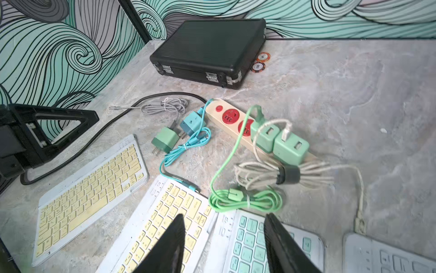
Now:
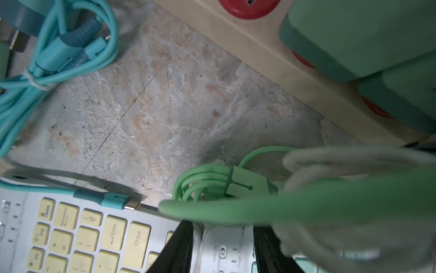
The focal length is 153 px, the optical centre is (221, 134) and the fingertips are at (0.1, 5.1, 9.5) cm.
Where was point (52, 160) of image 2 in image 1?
[176, 171]
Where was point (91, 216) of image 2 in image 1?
[183, 192]
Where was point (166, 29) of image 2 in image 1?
[223, 136]
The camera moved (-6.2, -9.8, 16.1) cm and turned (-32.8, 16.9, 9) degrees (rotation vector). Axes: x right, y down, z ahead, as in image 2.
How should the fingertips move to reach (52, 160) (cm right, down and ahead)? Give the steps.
Same point in image 1: (176, 171)
Lens distortion: small, but non-square pixels can throw off triangulation
Estimated depth: about 10.8 cm
Right of the camera: about -12.0 cm
Down from the camera: about 1.7 cm
Offset = (right, down, depth) - fingertips = (-12.0, 1.7, 10.8) - (0.1, 5.1, 9.5) = (-12.1, -3.4, 1.3) cm
Between the fingers? no
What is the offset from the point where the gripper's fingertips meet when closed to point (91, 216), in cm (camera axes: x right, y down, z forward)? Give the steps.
Same point in image 1: (183, 192)
Lens distortion: small
Without the rotation = (183, 192) rotated by (32.8, -16.9, -9) degrees = (136, 112)
Parallax in y = 112 - 216 = -104 px
Pixels from centre = 112 - 134 = -22 px
Depth = (focal length * move down - pixels from centre * move ahead) / parallax = (153 * (-9.8) - (-22) * 16.1) / (-104) = (-1499.4 - (-354.2)) / (-104) = -1145.2 / (-104) = 11.0 cm
Right of the camera: about -9.4 cm
Down from the camera: about 5.5 cm
Offset = (right, down, depth) - fingertips = (-9.4, 5.5, 11.0) - (0.1, 5.1, 9.5) = (-9.5, 0.4, 1.5) cm
Between the fingers? no
